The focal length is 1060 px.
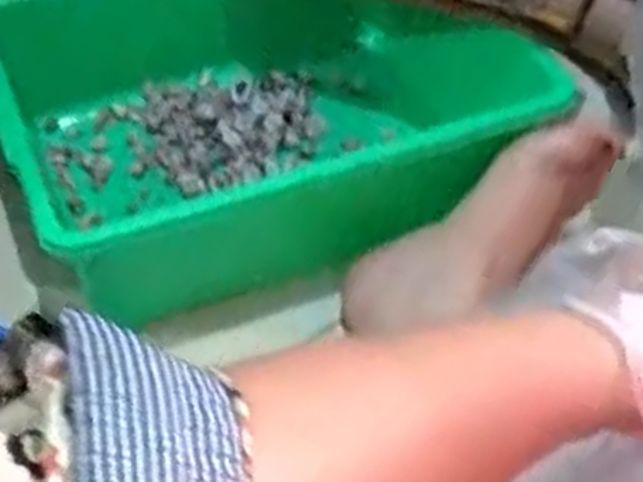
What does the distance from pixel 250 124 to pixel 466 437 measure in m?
0.581

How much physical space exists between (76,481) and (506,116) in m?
0.540

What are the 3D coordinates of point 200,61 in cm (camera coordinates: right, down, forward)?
(-10.6, -15.9, 92.6)

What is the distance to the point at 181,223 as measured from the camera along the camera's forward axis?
26.50 inches

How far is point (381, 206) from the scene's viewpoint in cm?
75.1

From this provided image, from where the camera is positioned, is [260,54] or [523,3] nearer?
[523,3]

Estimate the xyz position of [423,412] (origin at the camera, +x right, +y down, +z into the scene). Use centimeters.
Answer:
(3.0, 5.0, 31.2)

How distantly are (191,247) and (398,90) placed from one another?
0.301 m

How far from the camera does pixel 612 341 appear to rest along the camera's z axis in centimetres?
36.5

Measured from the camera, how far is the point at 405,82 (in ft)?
2.983

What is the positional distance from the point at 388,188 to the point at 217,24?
27.0cm

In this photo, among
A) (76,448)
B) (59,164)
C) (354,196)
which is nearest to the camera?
(76,448)

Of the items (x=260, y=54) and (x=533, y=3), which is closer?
(x=533, y=3)

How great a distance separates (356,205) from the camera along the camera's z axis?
73.9cm

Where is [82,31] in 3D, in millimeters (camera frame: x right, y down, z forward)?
(-201, -176, 875)

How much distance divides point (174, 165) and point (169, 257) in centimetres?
18.9

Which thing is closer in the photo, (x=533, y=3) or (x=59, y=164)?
(x=533, y=3)

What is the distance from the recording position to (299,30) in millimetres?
925

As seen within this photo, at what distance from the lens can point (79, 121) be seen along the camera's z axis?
2.960 feet

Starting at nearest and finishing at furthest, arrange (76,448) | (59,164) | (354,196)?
1. (76,448)
2. (354,196)
3. (59,164)

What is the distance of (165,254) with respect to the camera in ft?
2.242

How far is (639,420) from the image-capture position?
362mm
